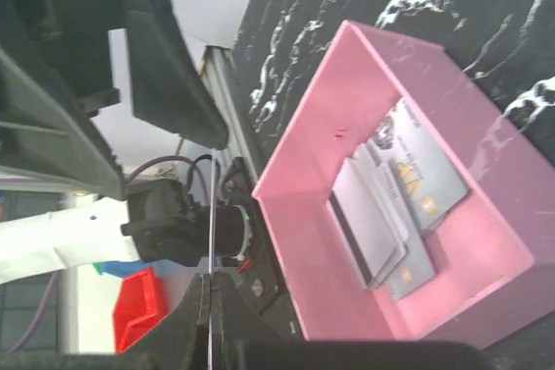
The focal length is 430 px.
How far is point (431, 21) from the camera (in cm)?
27.6
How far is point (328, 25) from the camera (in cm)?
38.2
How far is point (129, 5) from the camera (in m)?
0.23
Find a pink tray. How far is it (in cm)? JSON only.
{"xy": [525, 248], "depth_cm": 14.9}
